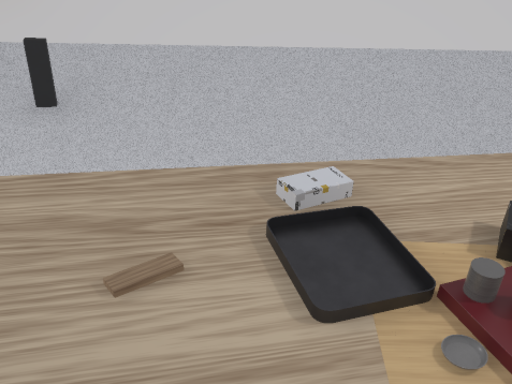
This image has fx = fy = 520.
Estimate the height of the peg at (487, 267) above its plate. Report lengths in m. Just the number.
0.039

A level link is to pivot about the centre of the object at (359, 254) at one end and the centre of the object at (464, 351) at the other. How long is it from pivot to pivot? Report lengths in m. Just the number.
0.201

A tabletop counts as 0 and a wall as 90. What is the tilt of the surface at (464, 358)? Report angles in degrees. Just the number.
1

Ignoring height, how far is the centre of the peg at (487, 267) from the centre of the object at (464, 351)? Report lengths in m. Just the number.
0.099

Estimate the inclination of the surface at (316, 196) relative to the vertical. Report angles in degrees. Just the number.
1

